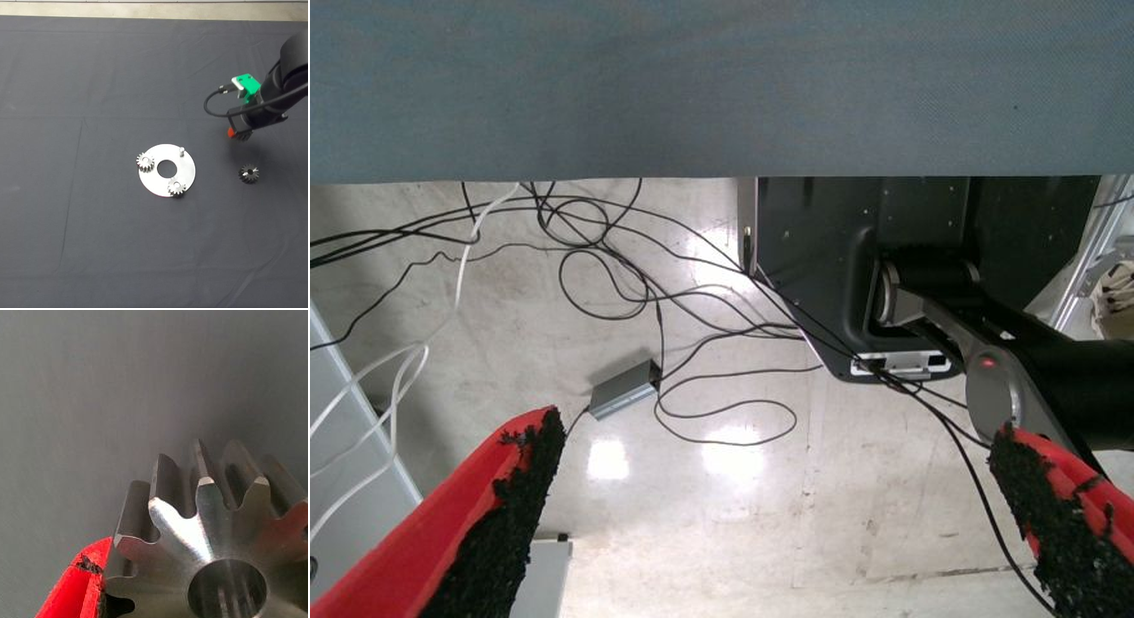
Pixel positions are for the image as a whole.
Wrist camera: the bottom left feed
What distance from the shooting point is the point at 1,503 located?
6.17 inches

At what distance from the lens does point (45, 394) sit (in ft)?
0.476

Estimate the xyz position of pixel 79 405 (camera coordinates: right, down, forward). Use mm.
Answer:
(-27, -22, 146)

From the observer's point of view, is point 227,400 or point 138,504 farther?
point 227,400

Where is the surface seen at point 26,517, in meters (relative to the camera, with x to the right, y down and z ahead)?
(-0.050, 0.021, 0.159)

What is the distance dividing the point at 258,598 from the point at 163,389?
8.8 cm

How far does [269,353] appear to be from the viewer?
0.141 metres

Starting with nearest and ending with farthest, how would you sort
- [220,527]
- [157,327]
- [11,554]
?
1. [220,527]
2. [157,327]
3. [11,554]

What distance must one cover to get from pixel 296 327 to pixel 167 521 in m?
0.102

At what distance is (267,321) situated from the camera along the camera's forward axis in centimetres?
13.7

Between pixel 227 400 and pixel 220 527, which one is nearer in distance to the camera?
pixel 220 527

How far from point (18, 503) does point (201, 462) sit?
0.100 m

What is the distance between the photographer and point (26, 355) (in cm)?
14.0

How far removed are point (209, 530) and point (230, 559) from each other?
0.040ft

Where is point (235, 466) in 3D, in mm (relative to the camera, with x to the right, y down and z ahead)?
(18, 1, 83)

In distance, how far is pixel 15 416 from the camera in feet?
0.483

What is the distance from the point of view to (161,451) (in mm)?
152

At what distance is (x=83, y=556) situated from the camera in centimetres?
8.2

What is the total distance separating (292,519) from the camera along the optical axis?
0.072m

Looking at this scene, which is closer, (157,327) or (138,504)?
(138,504)

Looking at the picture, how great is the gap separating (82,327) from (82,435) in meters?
0.039

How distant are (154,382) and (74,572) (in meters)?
0.085

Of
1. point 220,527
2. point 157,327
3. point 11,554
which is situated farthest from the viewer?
point 11,554
